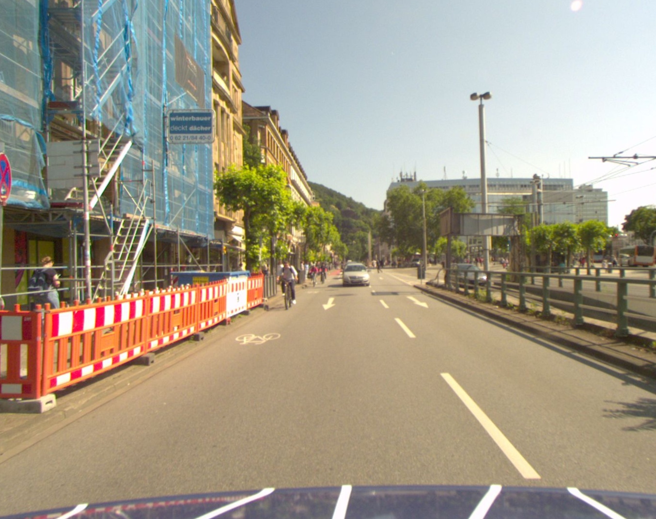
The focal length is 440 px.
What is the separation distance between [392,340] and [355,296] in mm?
10801

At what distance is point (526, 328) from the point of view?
9808 mm

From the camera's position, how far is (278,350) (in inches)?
342

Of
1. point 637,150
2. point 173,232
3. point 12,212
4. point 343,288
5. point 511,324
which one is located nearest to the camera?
point 12,212

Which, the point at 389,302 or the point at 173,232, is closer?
the point at 173,232

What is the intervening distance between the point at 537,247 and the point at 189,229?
123ft

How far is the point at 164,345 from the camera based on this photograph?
25.0 ft

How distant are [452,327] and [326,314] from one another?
5.23 m

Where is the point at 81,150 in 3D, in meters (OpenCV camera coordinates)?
(-3.35, -1.48, 6.22)

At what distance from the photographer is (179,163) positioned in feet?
52.4

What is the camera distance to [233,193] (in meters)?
20.8

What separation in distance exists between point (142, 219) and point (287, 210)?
1077cm

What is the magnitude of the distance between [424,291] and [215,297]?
14.2 metres

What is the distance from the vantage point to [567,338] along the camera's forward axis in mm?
8089

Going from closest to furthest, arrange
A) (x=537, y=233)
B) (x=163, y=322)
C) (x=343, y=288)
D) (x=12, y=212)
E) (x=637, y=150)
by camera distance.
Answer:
(x=163, y=322)
(x=12, y=212)
(x=637, y=150)
(x=343, y=288)
(x=537, y=233)

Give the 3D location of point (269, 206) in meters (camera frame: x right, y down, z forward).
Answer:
(-3.06, -2.77, 23.65)

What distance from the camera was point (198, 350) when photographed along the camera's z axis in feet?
29.4

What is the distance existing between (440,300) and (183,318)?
11.3 metres

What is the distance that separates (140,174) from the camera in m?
13.0

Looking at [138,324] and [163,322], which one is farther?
[163,322]

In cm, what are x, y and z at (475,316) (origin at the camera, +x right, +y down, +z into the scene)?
(420, 161, 1233)

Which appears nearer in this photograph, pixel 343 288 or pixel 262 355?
pixel 262 355

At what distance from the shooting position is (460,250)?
244ft
